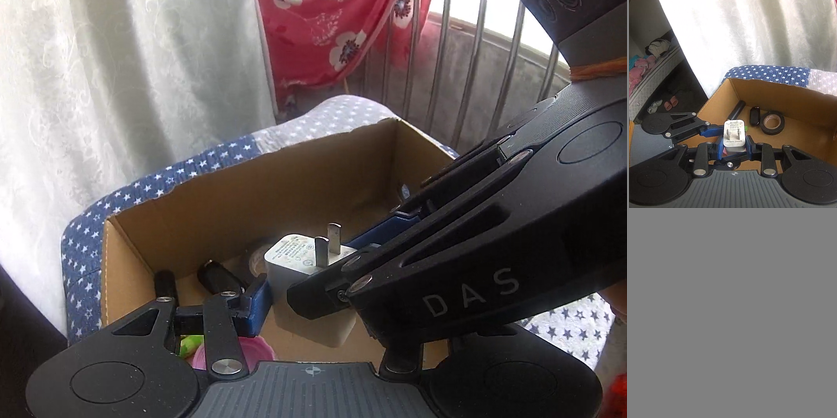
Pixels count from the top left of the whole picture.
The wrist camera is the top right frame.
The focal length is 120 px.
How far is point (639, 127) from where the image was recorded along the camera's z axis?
11.5cm

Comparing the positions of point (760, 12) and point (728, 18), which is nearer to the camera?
point (728, 18)

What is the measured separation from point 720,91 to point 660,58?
2087mm

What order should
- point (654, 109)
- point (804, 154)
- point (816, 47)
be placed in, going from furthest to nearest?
1. point (654, 109)
2. point (816, 47)
3. point (804, 154)

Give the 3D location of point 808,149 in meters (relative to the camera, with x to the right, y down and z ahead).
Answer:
(0.176, 0.104, 0.224)

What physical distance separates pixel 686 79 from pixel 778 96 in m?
1.838

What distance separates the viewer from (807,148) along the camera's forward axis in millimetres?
226

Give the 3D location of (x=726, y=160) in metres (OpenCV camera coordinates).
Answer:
(-0.007, 0.062, 0.122)

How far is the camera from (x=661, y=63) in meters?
1.582

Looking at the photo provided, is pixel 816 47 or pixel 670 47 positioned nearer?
pixel 816 47

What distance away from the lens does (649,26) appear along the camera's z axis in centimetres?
197.1

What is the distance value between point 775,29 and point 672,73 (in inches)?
69.26

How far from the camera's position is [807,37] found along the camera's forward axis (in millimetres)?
702

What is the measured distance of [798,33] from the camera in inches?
27.19

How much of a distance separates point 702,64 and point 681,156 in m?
0.402

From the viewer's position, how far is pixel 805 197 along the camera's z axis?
3.2cm

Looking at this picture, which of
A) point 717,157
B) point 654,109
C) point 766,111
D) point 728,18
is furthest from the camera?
point 654,109

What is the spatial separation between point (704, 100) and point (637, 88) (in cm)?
110.0

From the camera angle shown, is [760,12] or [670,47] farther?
[670,47]

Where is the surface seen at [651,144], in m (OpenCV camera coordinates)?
(-0.094, 0.045, 0.108)

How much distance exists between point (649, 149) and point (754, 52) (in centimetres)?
62.6

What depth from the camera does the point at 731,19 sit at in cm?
42.9

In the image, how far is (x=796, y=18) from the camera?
60.2 centimetres
